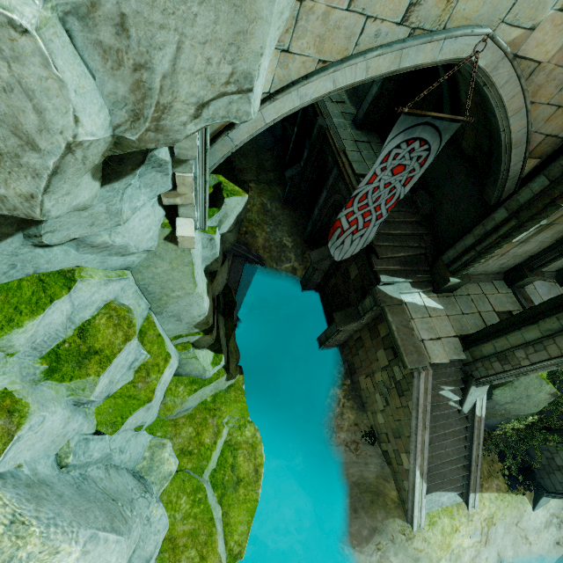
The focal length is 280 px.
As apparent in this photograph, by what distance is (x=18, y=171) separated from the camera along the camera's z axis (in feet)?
8.13

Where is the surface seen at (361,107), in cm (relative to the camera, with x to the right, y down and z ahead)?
(393, -848, 1373)

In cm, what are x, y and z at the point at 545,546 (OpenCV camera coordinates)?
(1116, 1120, 1188)

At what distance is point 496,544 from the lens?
11.3m

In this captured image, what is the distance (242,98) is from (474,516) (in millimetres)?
15564

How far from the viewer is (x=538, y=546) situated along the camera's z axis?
11820 millimetres

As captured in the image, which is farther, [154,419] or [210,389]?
[210,389]

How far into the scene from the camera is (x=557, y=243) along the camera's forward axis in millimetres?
10555

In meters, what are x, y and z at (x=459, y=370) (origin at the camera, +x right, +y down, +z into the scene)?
(6.45, 3.23, 10.20)

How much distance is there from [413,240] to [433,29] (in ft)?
25.0

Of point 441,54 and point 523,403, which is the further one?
point 523,403

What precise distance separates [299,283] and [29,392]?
13.0 m

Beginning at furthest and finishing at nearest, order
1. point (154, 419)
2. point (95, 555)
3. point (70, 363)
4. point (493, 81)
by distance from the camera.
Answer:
point (154, 419)
point (493, 81)
point (70, 363)
point (95, 555)

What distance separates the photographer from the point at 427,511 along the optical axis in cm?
1030

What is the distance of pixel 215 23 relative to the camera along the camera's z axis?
7.00 feet

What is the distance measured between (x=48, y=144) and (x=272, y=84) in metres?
3.89

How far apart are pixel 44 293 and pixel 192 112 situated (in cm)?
375

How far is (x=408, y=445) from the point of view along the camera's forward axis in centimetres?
988

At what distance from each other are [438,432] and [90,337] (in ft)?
36.7

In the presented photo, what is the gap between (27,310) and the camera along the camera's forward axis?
4.19 m

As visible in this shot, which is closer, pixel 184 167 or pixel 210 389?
pixel 184 167

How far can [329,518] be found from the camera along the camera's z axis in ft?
36.7

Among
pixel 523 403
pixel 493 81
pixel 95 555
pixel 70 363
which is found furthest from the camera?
pixel 523 403
